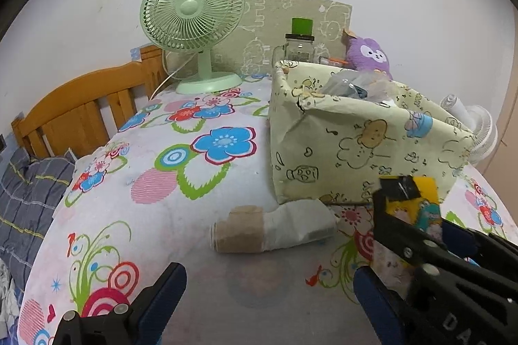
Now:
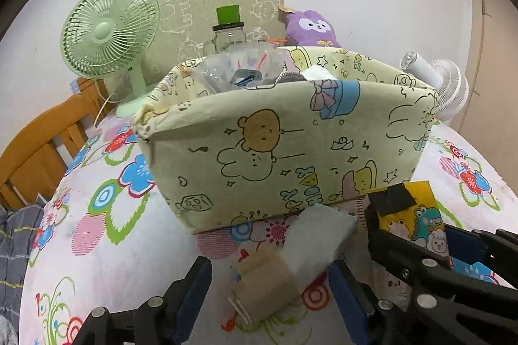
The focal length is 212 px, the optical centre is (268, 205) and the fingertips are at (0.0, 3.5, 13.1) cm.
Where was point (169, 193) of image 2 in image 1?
[290, 159]
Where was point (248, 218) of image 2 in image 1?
[332, 198]
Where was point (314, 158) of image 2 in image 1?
[393, 162]
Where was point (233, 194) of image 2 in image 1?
[334, 174]
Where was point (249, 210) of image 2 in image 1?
[337, 192]
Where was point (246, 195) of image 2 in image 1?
[342, 178]
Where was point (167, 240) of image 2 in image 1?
[253, 205]
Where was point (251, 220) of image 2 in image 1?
[332, 202]
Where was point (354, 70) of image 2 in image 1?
[414, 105]
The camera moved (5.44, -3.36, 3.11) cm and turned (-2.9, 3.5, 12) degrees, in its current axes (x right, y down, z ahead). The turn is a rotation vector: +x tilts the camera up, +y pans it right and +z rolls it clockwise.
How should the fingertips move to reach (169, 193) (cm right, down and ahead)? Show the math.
Same point in image 1: (290, 159)
Lens distortion: too large to triangulate
Depth by eye ≈ 11.2 cm
Right of the camera ≈ -5.7 cm
Down from the camera ≈ -0.7 cm
Offset = (right, down, depth) - fingertips = (-5.7, -0.7, 11.2) - (0.0, 3.5, 13.1) = (-5.7, -4.2, -1.9) cm
Between the fingers? no
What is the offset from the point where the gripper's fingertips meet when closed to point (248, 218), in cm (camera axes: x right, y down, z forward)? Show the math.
Same point in image 1: (332, 198)
Lens distortion: small
Corrected for the turn = (332, 198) rotated by (2.9, -3.5, -12) degrees = (315, 176)
Disparity in x = 315 - 248 = 67 px
Pixels from centre = 315 - 268 = 47 px
Depth = (focal length × move right - pixels from centre × move ahead) / disparity = (212 × 5.44 - 47 × 3.11) / 67 = (1153.28 - 146.17) / 67 = 1007.11 / 67 = 15.0 cm
Right of the camera = (x - centre x) × depth / focal length = (248 - 268) × 15.0 / 212 = -1.4 cm
Down from the camera = (y - centre y) × depth / focal length = (218 - 205) × 15.0 / 212 = 0.9 cm
Offset = (right, down, depth) - fingertips = (-1.4, 0.9, 15.0) - (0.0, 3.5, 13.1) = (-1.4, -2.6, 1.9) cm
Between the fingers? no
